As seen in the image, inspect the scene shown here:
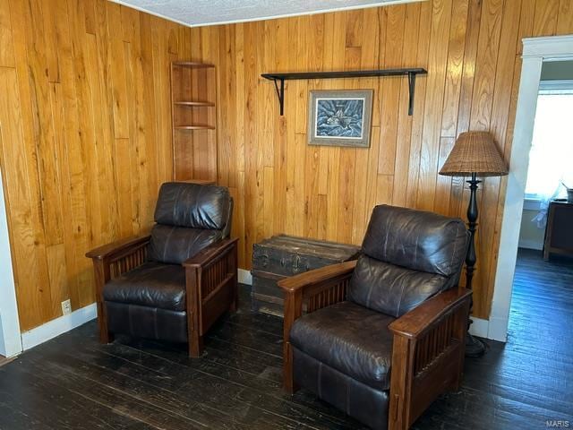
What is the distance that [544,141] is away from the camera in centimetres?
525

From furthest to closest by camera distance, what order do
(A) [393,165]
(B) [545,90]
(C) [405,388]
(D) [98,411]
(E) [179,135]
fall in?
(B) [545,90]
(E) [179,135]
(A) [393,165]
(D) [98,411]
(C) [405,388]

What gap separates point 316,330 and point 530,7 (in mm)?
2384

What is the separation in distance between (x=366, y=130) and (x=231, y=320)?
1.79m

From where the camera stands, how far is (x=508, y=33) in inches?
107

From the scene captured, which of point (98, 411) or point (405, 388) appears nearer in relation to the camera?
point (405, 388)

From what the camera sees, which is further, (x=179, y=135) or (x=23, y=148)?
(x=179, y=135)

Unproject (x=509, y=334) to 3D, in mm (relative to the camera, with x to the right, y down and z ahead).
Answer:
(1650, 883, 3133)

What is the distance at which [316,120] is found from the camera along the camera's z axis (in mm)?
3447

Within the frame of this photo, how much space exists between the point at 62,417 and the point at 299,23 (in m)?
3.11

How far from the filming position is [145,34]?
345 cm

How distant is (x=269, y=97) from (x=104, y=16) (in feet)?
4.49

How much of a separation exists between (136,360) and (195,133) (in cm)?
216

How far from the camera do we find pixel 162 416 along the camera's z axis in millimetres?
2180

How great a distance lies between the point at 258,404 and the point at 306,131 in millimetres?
2137

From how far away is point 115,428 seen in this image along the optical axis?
208 cm

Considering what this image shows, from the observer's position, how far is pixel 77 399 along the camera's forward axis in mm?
2299

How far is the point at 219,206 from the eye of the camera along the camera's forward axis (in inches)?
125

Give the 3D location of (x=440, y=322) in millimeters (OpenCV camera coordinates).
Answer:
(741, 521, 2047)

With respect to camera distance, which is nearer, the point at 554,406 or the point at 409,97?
the point at 554,406

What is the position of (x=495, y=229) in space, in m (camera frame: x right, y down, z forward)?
(1.45, 0.10, 2.94)

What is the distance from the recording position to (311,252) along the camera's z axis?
3260mm

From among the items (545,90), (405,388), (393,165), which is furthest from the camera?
(545,90)
